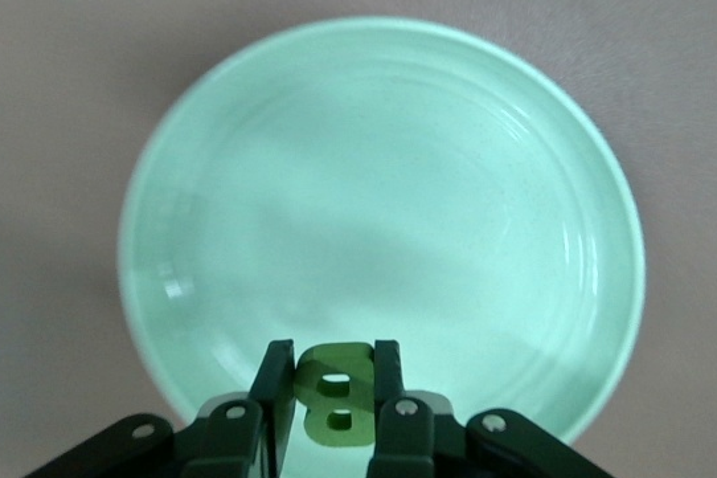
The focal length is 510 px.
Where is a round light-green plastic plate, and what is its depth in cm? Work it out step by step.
Position in the image: (368, 179)
Edges: (124, 210), (640, 237)
Apparent size = √((640 − 124)² + (237 − 210)²) = 517 px
True size ≈ 19.0 cm
Depth = focal length × true size ÷ apparent size = 510 × 19.0 ÷ 517 = 18.7 cm
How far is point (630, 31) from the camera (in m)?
0.188
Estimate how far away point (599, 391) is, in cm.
18.7
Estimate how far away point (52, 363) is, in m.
0.241
